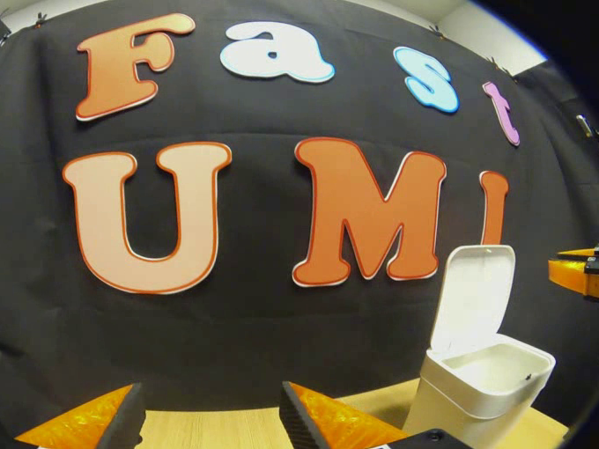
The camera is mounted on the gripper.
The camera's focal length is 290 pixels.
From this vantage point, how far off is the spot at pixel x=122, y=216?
The spot at pixel x=122, y=216 appears at a camera distance of 42.1 cm.

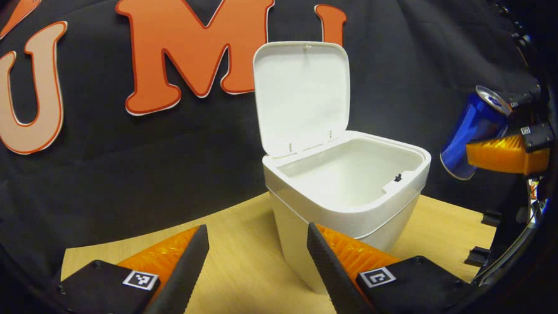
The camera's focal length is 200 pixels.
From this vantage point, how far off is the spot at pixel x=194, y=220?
The spot at pixel x=194, y=220 appears at a camera distance of 55.6 cm.

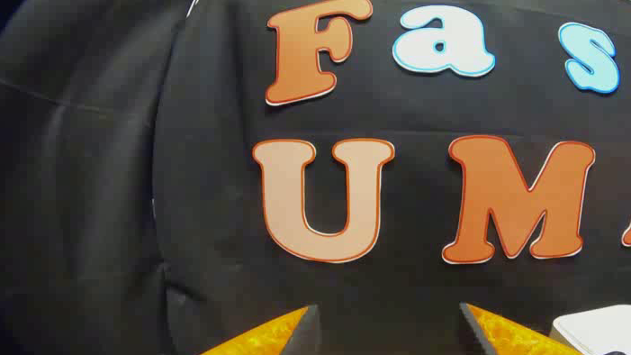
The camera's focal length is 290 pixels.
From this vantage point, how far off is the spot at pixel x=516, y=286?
The spot at pixel x=516, y=286 appears at a camera distance of 49.6 cm.

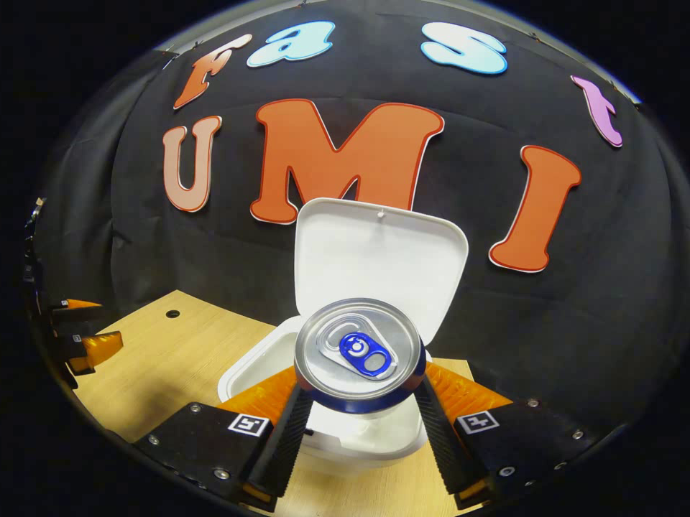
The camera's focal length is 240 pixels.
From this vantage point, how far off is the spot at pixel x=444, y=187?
The spot at pixel x=444, y=187 appears at a camera distance of 36.7 cm.

